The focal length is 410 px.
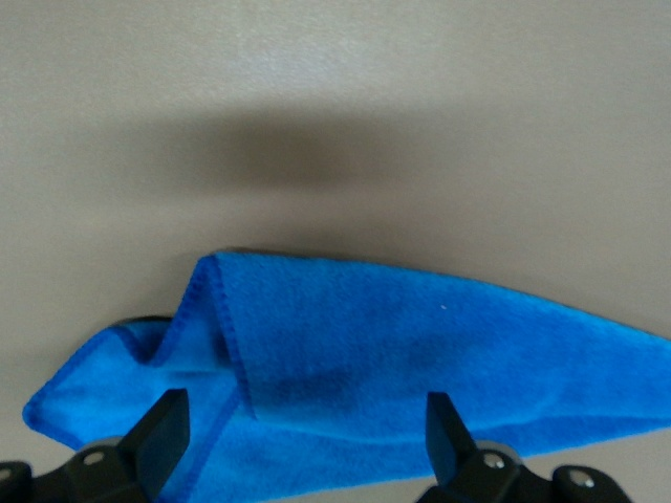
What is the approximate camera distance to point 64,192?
0.16 meters

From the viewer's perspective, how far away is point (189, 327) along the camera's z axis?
0.17m

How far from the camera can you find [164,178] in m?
0.16

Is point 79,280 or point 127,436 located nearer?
point 127,436

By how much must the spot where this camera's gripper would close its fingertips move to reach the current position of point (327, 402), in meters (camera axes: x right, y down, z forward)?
(0.006, 0.007, 0.017)

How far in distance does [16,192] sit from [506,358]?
22.3 centimetres

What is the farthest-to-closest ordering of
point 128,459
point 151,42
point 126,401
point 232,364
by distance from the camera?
point 126,401 → point 232,364 → point 151,42 → point 128,459

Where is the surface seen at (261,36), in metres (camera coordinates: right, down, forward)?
(-0.028, -0.080, 0.148)

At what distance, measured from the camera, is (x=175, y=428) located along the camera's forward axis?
137mm

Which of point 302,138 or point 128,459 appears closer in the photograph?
point 128,459

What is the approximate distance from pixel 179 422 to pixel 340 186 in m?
0.11

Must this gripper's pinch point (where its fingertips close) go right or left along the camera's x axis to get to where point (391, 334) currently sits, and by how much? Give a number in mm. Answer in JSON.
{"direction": "right", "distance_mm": 34}

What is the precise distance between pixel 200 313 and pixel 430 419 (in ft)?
0.32

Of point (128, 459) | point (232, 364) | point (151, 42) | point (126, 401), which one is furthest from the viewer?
point (126, 401)

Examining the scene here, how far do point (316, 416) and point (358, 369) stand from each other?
0.03 meters

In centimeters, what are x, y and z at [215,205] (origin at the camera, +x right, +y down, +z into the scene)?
(-5.1, -2.0, 16.9)

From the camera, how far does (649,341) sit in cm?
19.1

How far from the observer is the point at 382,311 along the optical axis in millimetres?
175

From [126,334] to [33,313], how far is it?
0.05 meters

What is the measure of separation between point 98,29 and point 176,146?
4.7 cm

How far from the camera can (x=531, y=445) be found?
21.2 centimetres

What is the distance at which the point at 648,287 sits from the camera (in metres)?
0.19

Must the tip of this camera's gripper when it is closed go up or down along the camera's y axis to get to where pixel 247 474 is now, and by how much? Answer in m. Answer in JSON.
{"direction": "down", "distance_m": 0.056}

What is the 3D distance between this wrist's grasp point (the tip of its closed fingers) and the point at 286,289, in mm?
46

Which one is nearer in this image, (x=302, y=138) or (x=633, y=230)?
(x=302, y=138)

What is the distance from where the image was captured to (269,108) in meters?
0.16

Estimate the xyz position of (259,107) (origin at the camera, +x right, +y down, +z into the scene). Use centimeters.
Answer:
(-3.0, -5.6, 15.7)
